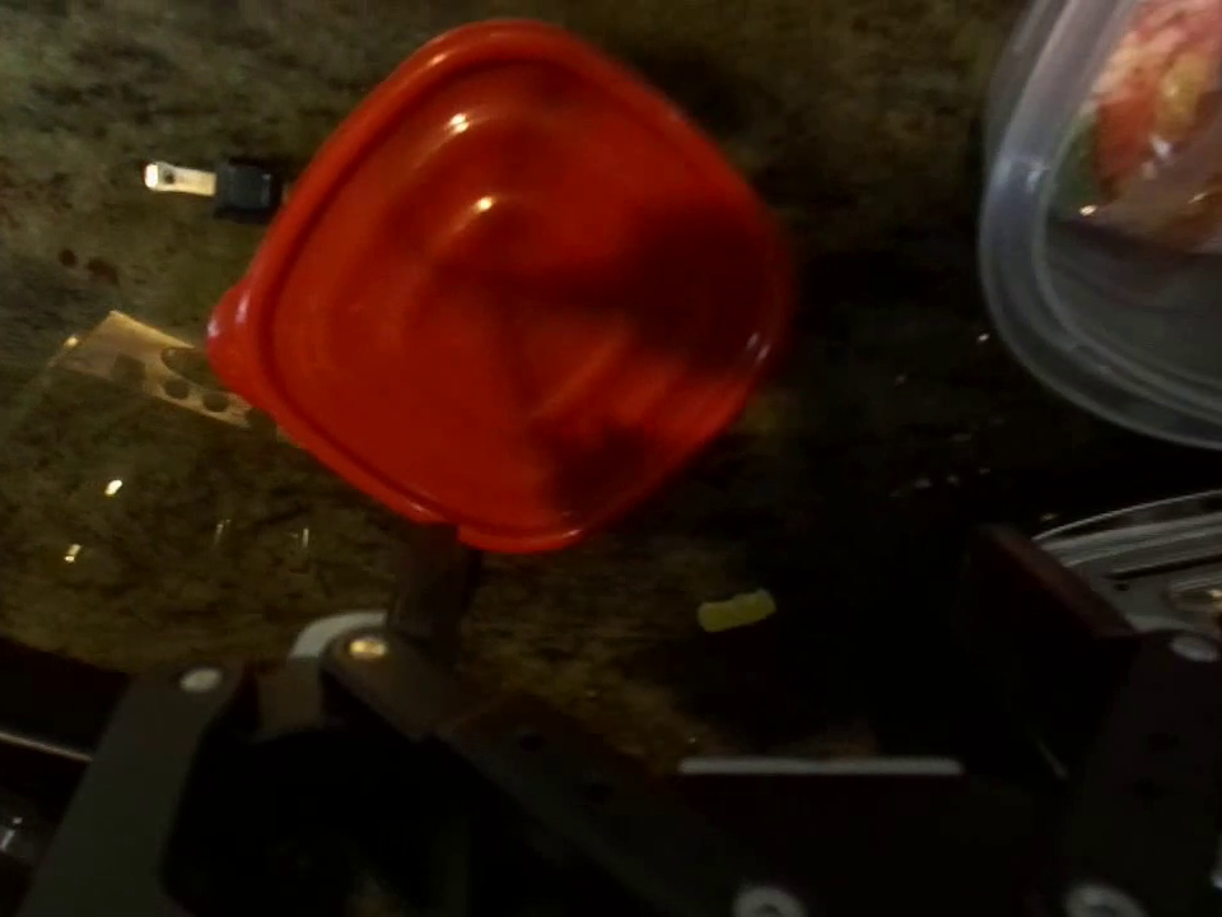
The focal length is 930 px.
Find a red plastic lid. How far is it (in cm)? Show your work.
Position in the image: (502, 316)
Edge pixels: (372, 495), (663, 99)
Size in pixels = √((663 − 372)² + (495 − 99)²) = 491 px
Real size ≈ 15.7 cm
Distance = focal length × real size / size in pixels = 930 × 15.7 / 491 = 29.7 cm
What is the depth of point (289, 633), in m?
0.385
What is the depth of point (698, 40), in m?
0.269
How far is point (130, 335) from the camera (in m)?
0.315
